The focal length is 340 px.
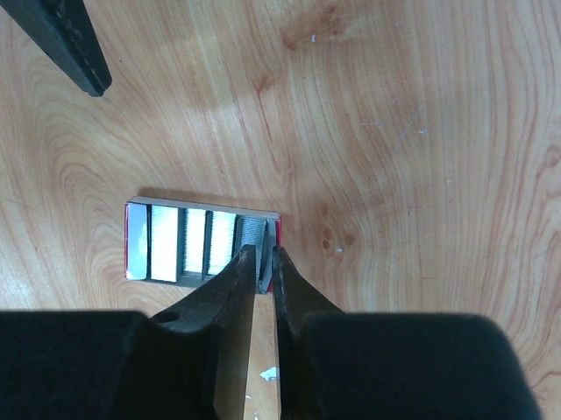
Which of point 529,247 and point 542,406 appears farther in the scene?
point 542,406

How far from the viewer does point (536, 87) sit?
13.8 centimetres

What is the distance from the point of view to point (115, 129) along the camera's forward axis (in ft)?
0.49

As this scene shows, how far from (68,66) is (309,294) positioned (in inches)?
3.38

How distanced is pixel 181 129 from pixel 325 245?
0.08m

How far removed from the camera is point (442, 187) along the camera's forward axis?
5.93 inches

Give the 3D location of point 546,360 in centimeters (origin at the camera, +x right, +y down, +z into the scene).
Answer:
(13.7, 7.8, 17.2)

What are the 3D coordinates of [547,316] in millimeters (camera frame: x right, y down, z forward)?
(132, 53, 166)

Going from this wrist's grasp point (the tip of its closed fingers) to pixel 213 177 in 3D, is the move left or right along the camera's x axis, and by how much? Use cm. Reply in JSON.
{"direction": "left", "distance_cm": 2.3}

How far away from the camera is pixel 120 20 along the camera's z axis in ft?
0.45

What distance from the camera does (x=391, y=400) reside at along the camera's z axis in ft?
0.09

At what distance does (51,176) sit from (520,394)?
181 millimetres

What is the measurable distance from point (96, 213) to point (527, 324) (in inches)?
8.52

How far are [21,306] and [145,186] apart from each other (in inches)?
3.81

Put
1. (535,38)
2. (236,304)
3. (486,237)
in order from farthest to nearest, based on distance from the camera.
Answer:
(486,237) > (535,38) > (236,304)

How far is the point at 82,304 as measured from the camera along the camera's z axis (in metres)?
0.17

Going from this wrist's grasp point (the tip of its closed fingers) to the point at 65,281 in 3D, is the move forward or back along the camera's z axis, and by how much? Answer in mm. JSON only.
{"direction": "forward", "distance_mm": 21}

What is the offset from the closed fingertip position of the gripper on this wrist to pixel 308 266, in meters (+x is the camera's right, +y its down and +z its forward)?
(0.021, 0.009, 0.014)

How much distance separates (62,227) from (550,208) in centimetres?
22.6

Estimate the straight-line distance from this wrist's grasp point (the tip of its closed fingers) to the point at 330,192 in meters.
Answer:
0.04

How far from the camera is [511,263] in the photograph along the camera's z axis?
15.9cm

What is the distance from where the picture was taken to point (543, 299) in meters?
0.16

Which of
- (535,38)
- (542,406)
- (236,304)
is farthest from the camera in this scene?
(542,406)

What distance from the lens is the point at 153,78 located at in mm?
143

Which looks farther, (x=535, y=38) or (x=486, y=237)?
(x=486, y=237)

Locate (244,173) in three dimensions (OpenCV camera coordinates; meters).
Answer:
(-0.015, -0.015, 0.152)

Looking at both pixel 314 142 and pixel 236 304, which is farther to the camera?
pixel 314 142
